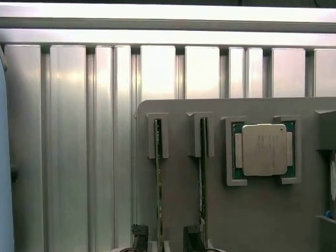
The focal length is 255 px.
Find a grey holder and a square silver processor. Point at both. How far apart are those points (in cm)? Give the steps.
Grey holder: pixel (252, 215), depth ~ 22.5 cm
Square silver processor: pixel (263, 148), depth ~ 21.0 cm
Gap across the image ~ 5.9 cm
Depth gap = 22.5 - 21.0 = 1.5 cm
Total distance = sqrt(gap across the image**2 + depth gap**2) = sqrt(5.9**2 + 1.5**2) = 6.1 cm
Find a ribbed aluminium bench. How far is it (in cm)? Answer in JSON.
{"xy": [71, 157], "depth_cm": 22.7}
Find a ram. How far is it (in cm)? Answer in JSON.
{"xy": [158, 190], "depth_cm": 20.2}
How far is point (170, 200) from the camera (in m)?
0.222
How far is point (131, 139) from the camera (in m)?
0.229
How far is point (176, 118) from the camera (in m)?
0.221
